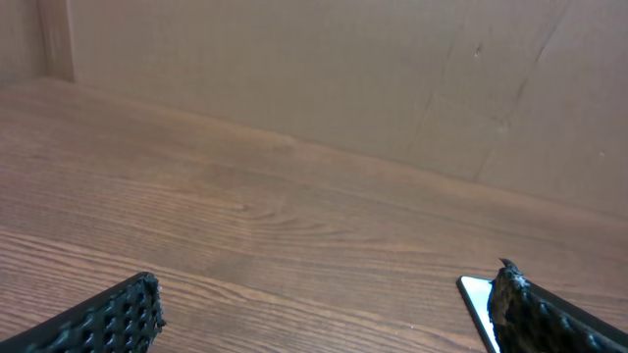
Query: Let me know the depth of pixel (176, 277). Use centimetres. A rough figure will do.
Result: Depth: 29cm.
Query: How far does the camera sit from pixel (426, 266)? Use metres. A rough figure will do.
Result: Its depth is about 0.38m.
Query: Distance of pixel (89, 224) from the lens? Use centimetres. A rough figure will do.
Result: It's 32cm away.
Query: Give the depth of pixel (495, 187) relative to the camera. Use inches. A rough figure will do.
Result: About 25in from the camera.
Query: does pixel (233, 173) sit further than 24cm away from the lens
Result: Yes
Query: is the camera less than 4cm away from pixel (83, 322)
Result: No
